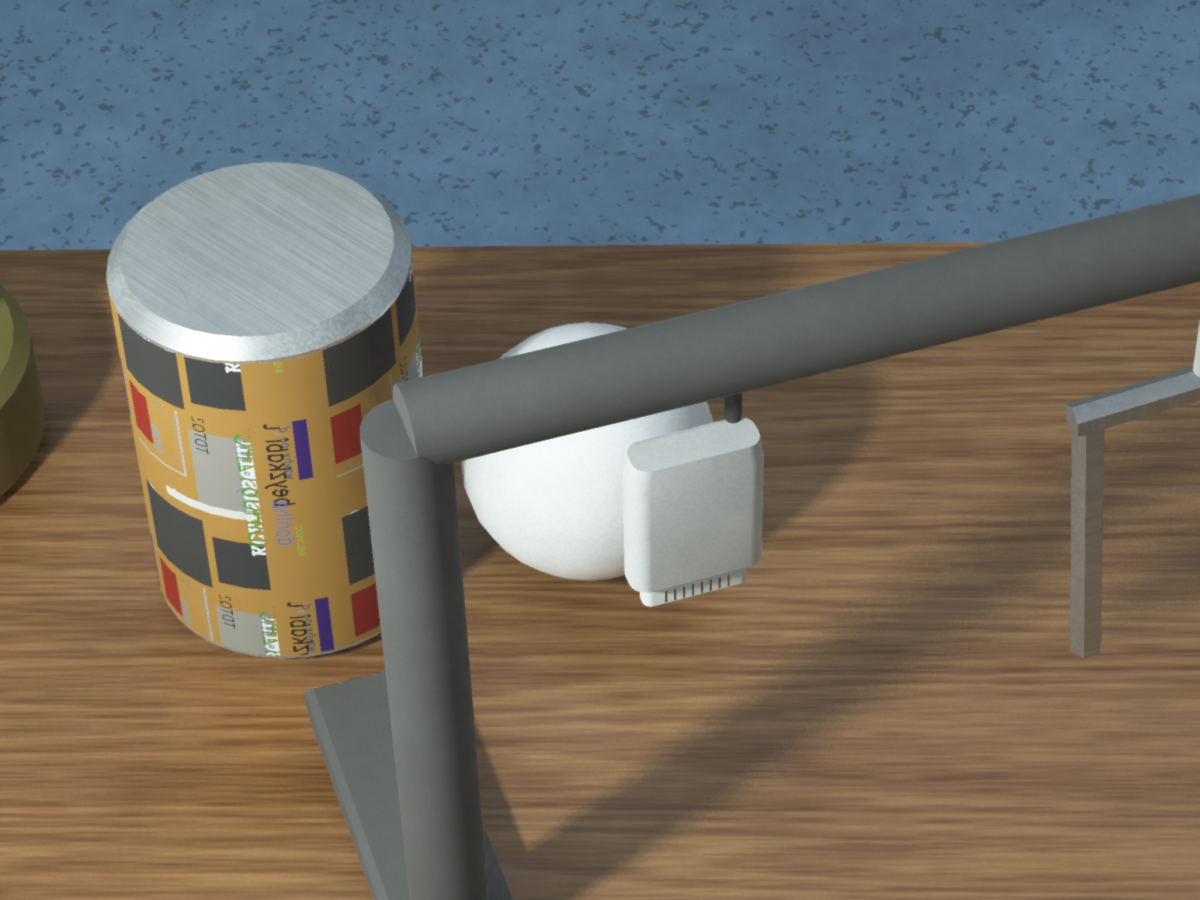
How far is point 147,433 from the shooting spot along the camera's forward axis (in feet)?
2.555

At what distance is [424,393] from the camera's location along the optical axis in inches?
24.86

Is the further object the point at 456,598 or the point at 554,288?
the point at 554,288

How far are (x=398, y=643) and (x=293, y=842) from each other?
0.402 ft

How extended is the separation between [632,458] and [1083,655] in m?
0.150

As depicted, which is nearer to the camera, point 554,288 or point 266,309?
point 266,309

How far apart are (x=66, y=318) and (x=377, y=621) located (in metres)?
0.164

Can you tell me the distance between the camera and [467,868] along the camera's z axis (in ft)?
2.366

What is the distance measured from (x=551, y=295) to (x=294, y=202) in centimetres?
15.5

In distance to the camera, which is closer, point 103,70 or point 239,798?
point 239,798

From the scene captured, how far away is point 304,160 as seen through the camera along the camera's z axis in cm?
206.7

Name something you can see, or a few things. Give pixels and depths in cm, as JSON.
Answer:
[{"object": "plug", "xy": [693, 510], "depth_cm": 66.6}]

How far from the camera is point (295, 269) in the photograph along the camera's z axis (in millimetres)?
761

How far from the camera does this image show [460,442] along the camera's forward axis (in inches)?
24.90

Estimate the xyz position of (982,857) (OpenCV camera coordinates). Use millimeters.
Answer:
(92, 98, 765)

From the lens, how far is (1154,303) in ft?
2.989

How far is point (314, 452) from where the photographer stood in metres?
0.767

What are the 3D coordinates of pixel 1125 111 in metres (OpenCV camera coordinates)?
(0.344, -0.222, 2.081)
